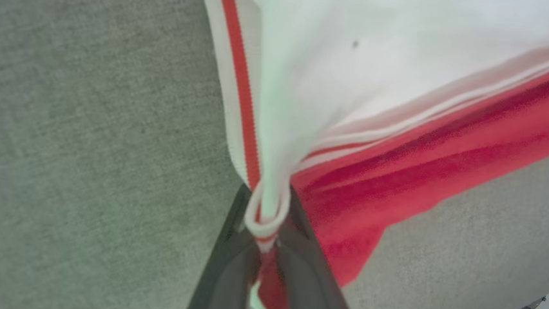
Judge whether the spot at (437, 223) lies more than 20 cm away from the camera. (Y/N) N
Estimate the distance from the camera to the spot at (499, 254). around 17.0 cm
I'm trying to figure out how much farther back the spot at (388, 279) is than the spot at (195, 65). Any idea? around 5.1 cm
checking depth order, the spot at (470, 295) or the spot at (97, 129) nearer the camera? the spot at (97, 129)
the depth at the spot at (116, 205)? around 11.4 cm
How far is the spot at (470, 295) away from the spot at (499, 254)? around 2.8 cm
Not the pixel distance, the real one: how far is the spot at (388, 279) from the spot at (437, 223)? around 3.5 cm
